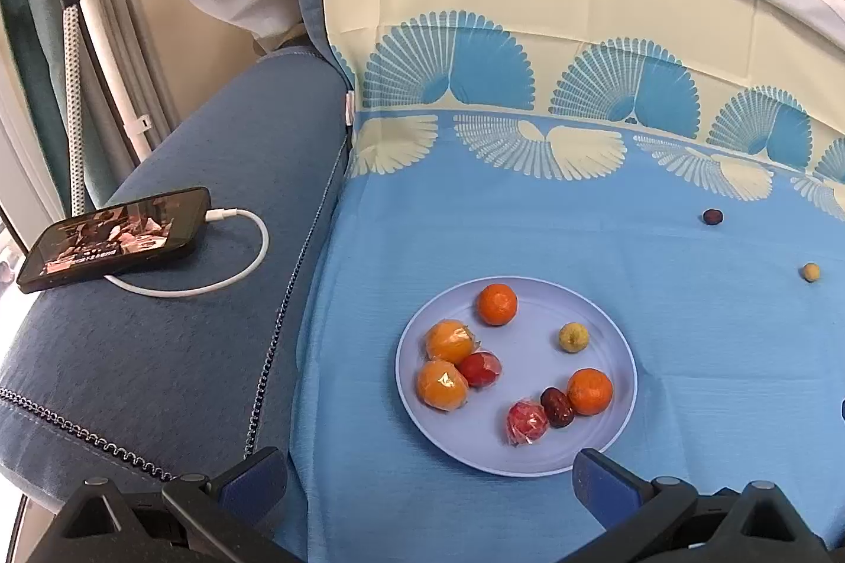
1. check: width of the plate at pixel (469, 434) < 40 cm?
yep
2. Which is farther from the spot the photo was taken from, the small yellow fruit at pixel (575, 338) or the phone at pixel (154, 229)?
The small yellow fruit is the farther one.
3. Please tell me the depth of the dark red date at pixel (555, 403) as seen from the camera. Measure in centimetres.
That's 33.0 cm.
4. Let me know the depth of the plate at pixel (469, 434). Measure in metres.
It's roughly 0.334 m from the lens.
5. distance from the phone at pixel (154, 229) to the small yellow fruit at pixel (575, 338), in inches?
They're about 13.6 in apart.
